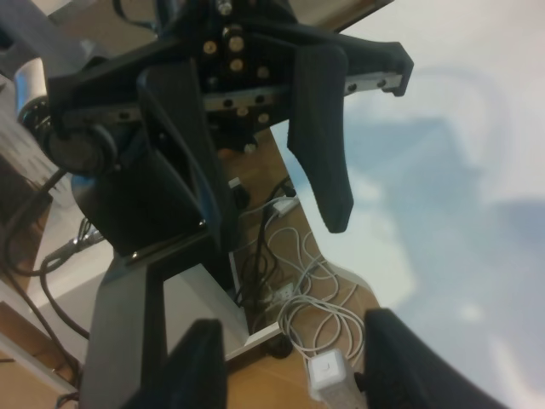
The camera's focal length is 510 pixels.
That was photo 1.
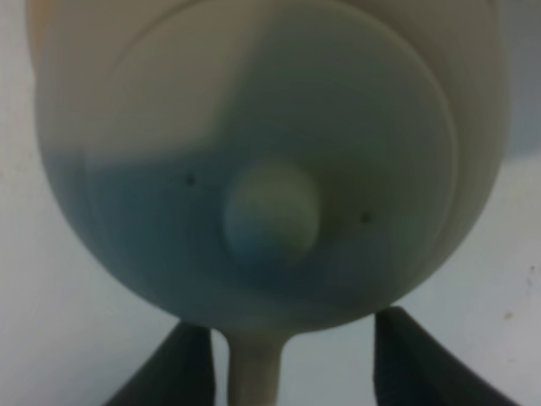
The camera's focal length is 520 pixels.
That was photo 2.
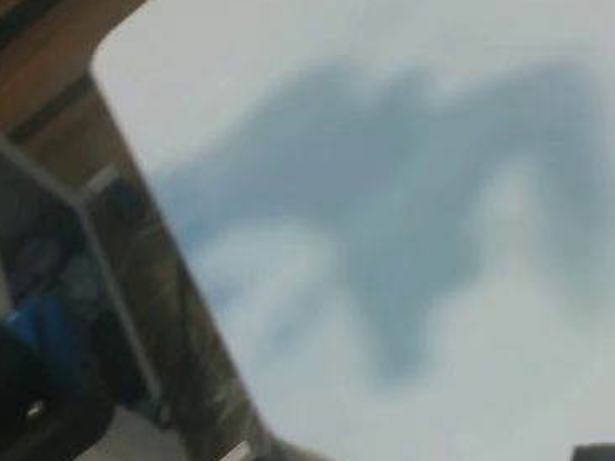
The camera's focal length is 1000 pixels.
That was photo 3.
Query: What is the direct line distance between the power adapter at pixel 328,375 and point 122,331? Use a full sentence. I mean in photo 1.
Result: The power adapter at pixel 328,375 and point 122,331 are 80.2 cm apart.
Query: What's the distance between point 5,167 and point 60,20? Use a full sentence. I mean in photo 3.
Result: The direct distance between point 5,167 and point 60,20 works out to 74.6 cm.
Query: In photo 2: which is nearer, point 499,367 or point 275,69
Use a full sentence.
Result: Weighing point 499,367 against point 275,69 for camera distance, the nearer is point 275,69.
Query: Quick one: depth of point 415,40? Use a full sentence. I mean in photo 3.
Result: The camera is separated from point 415,40 by 60.1 cm.
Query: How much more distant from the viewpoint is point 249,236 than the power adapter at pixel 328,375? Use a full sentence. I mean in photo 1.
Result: From the viewpoint, point 249,236 is farther than the power adapter at pixel 328,375 by approximately 77.0 cm.
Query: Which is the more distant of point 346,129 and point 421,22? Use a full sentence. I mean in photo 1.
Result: Of point 346,129 and point 421,22, the one sitting further away is point 421,22.
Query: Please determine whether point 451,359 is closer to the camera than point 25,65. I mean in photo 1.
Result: yes
